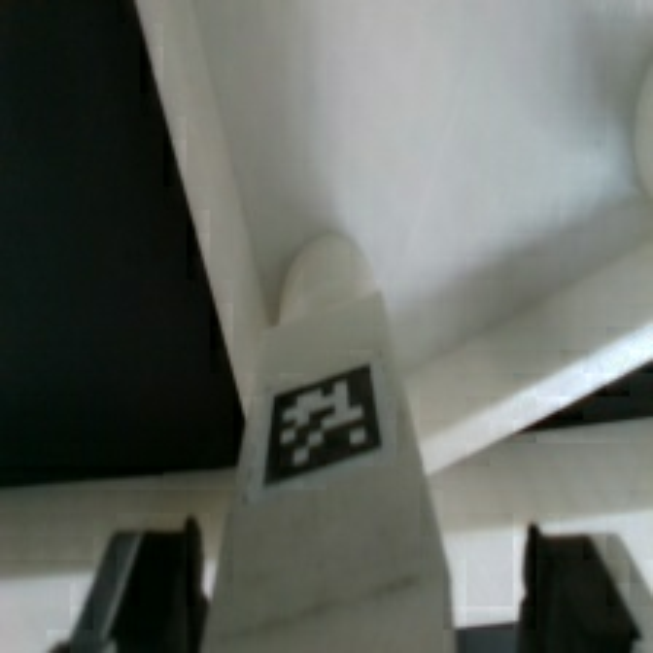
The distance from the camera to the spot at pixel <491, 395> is 138 mm.
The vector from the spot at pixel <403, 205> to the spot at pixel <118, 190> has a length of 91 mm.
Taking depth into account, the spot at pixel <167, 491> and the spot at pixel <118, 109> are 73 mm apart.
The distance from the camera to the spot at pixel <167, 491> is 162 mm.
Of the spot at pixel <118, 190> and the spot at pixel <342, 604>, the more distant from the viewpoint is the spot at pixel <118, 190>.
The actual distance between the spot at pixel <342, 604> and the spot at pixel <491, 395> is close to 89 mm.
